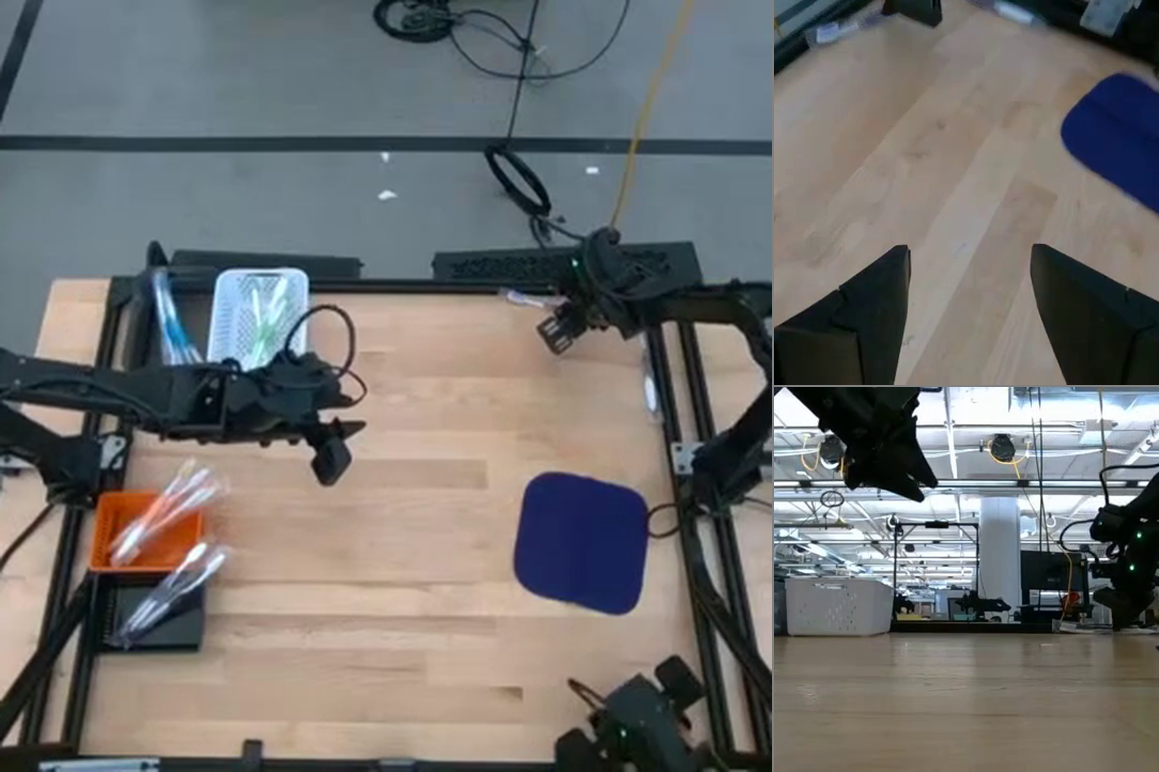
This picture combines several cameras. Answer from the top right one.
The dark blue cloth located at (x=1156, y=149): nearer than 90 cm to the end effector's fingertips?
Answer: yes
